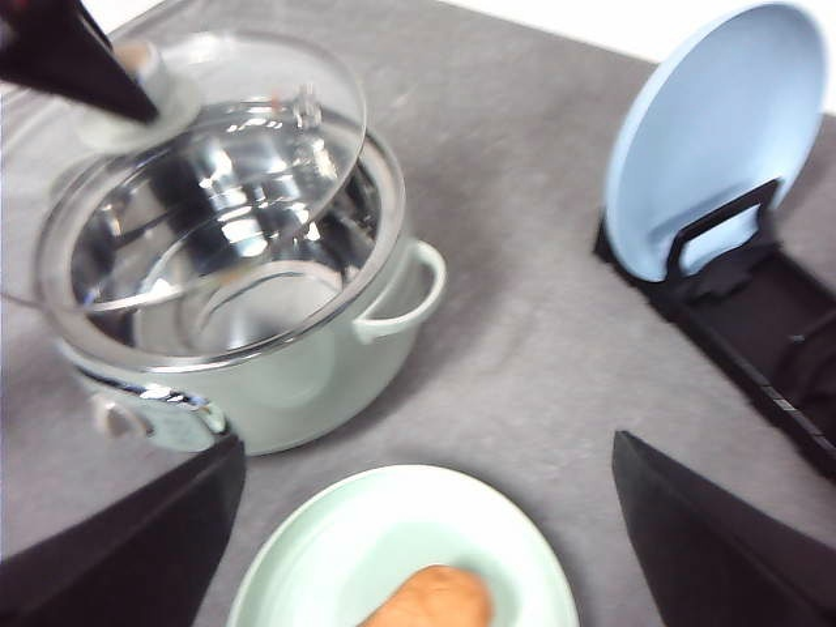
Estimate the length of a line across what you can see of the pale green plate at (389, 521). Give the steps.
Actual size ≈ 17.6 cm
Opposite edges: (263, 546), (549, 546)
Size in the image = 549 − 263 = 286 px
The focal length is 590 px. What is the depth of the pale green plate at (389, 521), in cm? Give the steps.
Depth = focal length × actual size / size in the image = 590 × 17.6 / 286 = 36.3 cm
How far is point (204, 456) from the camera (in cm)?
11.3
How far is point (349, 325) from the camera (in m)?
0.349
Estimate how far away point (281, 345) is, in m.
0.327
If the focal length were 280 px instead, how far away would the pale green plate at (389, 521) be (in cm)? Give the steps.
Depth = focal length × actual size / size in the image = 280 × 17.6 / 286 = 17.2 cm
